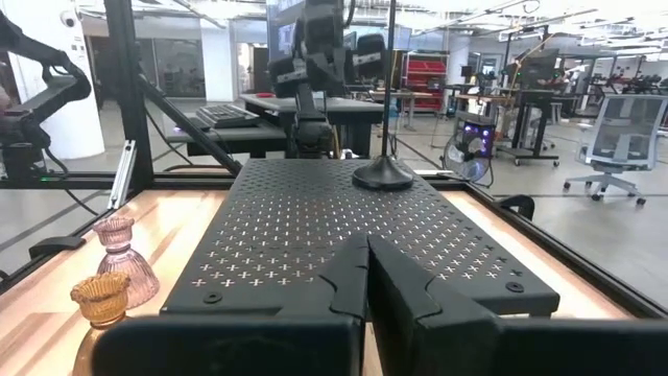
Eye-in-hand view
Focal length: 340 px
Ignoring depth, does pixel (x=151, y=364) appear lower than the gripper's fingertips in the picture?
yes
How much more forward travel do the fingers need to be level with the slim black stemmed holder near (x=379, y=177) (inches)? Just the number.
10.0
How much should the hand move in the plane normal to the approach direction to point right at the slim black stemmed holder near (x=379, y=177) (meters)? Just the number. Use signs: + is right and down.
[+0.038, +0.061]
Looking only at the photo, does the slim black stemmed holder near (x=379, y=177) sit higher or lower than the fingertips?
higher
